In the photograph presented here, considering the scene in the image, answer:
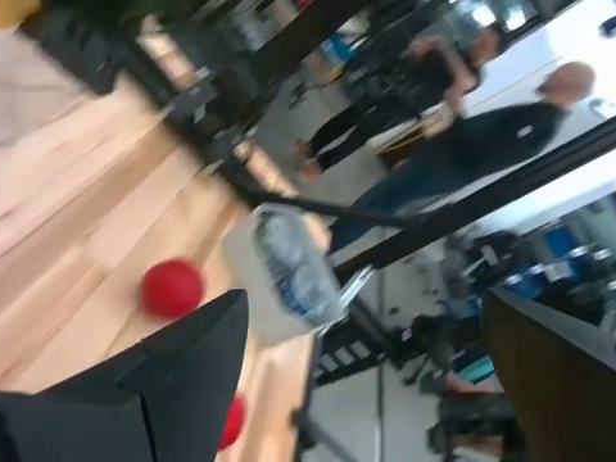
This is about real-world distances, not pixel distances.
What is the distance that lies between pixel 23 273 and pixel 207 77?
20.40 inches

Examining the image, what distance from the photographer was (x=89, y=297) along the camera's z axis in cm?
41.8

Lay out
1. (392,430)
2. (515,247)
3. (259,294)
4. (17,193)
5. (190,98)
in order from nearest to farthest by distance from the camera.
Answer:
(17,193) → (259,294) → (190,98) → (392,430) → (515,247)

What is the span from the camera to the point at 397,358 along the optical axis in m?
0.88

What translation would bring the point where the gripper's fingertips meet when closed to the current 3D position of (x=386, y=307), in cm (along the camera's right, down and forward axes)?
(59.4, 56.8, 306.3)

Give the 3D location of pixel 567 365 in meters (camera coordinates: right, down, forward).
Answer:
(0.046, 0.024, 0.071)

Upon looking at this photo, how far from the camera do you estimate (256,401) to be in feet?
1.73

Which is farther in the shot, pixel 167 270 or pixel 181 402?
pixel 167 270

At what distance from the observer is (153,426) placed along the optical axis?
0.06 m

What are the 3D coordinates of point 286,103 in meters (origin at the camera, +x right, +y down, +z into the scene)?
(-0.168, -1.047, 3.434)

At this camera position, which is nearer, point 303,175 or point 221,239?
point 221,239

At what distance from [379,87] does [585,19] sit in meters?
3.26

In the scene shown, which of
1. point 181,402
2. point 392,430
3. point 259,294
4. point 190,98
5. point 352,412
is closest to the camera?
point 181,402

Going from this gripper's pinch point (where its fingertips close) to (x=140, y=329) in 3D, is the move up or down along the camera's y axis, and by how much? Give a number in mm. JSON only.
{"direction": "down", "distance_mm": 83}

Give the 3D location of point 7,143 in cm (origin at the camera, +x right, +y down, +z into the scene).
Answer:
(-29.9, -8.7, 42.9)

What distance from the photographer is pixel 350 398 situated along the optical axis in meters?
2.21

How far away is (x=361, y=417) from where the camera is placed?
7.225ft

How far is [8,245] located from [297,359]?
15.85 inches

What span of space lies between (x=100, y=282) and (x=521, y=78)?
4.54m

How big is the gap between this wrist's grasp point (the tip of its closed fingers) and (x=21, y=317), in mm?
365

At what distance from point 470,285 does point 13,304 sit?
3.84 m

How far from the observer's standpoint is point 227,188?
71.5 centimetres

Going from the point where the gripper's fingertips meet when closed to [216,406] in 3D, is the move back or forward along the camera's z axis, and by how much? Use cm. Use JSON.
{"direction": "back", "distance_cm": 2.4}

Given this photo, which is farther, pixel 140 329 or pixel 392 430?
pixel 392 430

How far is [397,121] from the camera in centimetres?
201.8

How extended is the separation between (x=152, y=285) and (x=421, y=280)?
401.4 centimetres

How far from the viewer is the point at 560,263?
4.27 meters
